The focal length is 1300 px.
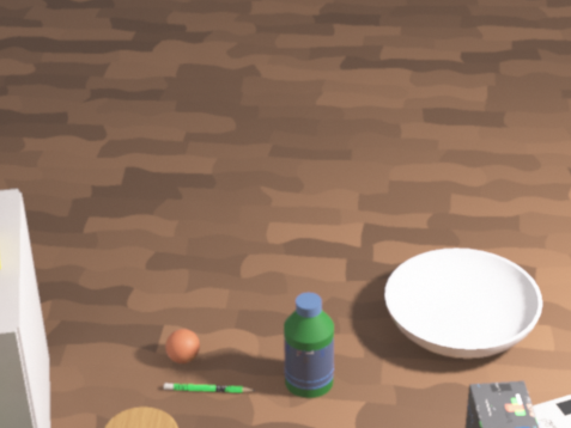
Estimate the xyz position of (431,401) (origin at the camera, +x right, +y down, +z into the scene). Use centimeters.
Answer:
(17.5, 22.5, 156.4)

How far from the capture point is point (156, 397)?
1.57 metres

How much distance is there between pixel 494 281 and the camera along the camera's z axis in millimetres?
1707

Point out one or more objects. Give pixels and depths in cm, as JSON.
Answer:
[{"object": "bowl", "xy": [462, 303], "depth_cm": 170.2}]

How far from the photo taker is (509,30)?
90.60 inches

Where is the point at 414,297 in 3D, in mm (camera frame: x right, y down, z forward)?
(169, 109, 1697)

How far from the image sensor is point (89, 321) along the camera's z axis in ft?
5.54

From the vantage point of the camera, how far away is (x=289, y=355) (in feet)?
5.06

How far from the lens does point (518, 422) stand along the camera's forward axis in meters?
1.31

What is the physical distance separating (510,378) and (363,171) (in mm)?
476

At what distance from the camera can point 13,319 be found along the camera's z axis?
129.9cm

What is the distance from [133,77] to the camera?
2194 millimetres
